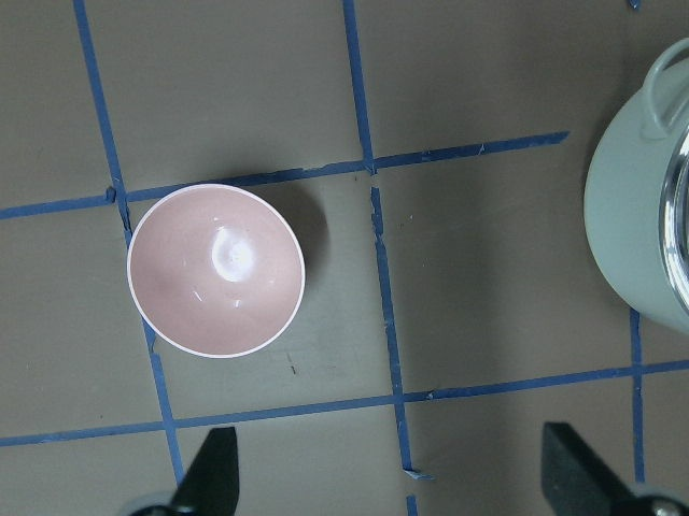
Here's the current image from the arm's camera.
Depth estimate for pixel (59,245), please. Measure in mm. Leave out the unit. 484
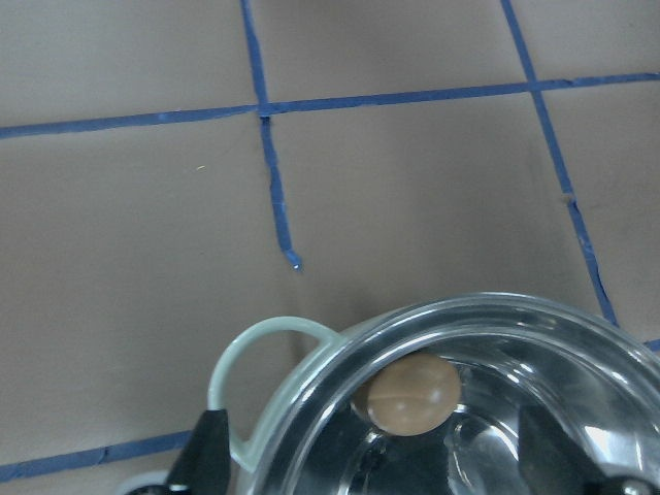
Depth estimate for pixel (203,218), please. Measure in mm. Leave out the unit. 364
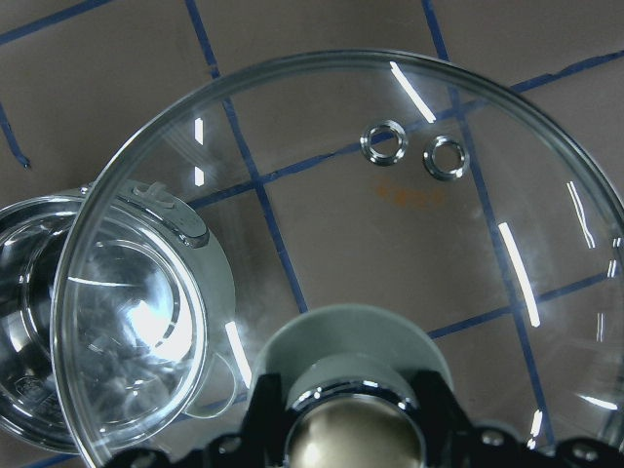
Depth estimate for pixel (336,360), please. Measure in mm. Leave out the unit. 145
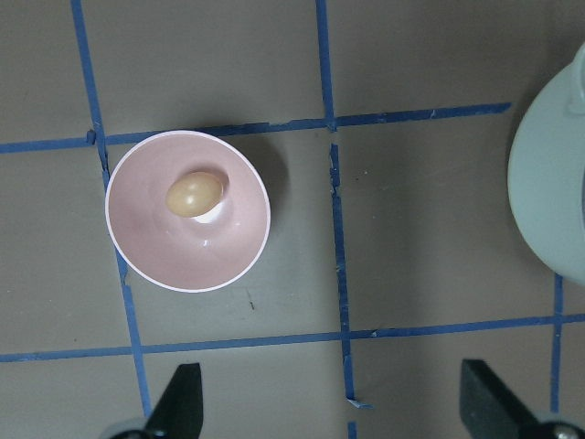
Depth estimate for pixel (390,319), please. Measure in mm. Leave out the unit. 467
